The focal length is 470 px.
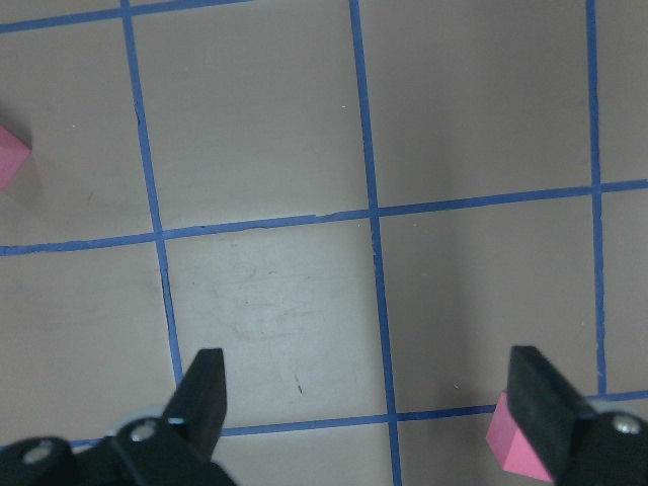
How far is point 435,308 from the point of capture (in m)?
0.53

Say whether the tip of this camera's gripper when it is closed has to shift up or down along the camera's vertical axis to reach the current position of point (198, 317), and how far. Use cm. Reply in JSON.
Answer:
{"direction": "down", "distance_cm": 4.8}

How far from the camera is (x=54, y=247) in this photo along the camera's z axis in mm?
530

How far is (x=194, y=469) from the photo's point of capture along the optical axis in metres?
0.08

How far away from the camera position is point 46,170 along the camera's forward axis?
519mm

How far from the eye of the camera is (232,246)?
527mm

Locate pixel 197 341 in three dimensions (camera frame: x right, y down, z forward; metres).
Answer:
(-0.154, 0.115, 0.541)

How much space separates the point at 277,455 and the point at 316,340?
147mm

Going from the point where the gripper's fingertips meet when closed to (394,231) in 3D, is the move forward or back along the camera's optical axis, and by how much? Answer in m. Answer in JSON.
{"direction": "forward", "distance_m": 0.361}

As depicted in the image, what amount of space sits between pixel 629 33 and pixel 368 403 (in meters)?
0.49

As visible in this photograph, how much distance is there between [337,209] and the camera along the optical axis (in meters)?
0.52

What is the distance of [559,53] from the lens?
1.614 ft

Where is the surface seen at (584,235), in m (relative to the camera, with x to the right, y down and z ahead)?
(0.276, -0.006, 0.516)

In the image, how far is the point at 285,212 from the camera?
52.0 centimetres

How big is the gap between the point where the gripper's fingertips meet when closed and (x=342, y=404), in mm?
416

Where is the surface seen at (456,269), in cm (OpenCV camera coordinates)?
(13.7, 3.2, 52.4)

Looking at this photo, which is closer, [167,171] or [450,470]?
[167,171]

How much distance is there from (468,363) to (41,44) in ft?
1.91

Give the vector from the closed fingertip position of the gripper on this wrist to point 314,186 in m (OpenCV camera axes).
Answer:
(-0.031, -0.098, 0.357)

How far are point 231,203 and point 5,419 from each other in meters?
0.38

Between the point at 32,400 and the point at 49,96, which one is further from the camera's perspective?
the point at 32,400

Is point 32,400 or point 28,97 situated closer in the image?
point 28,97

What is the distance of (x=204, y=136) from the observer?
512 mm

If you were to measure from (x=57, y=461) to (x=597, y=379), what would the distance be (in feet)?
1.91

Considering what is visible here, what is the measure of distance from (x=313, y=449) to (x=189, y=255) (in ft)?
0.88
